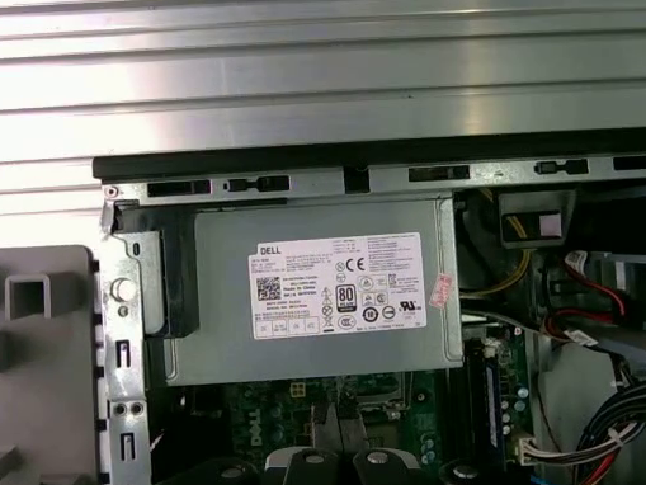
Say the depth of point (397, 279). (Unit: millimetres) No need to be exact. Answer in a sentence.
The z-distance from the camera to point (397, 279) is 227 mm.
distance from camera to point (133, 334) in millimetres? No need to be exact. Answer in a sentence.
In this image, the depth of point (133, 334) is roughly 208 mm.
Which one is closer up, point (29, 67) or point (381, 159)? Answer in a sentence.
Looking at point (29, 67) and point (381, 159), what sits nearer the lens is point (381, 159).
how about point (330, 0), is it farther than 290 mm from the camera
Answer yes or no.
yes
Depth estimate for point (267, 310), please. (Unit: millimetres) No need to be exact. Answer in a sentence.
Point (267, 310) sits 224 mm from the camera.
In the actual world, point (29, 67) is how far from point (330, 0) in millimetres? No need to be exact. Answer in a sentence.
The direct distance between point (29, 67) and point (330, 0) works out to 238 mm.
